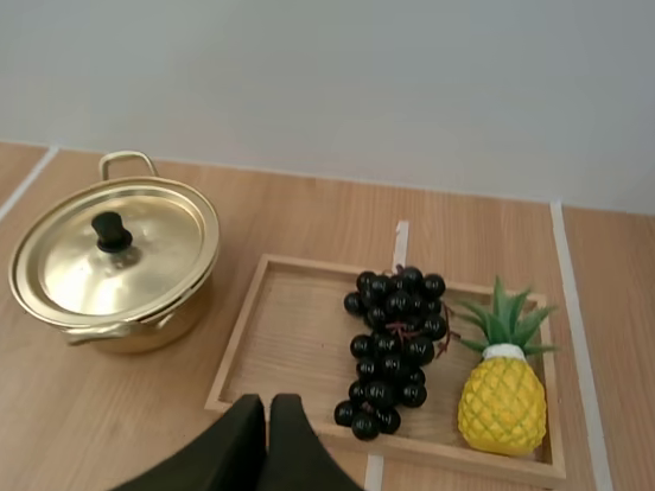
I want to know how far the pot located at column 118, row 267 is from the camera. ~14.5 in.
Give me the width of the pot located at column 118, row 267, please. ~6.5 in.
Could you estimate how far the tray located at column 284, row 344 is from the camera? ~15.7 in.
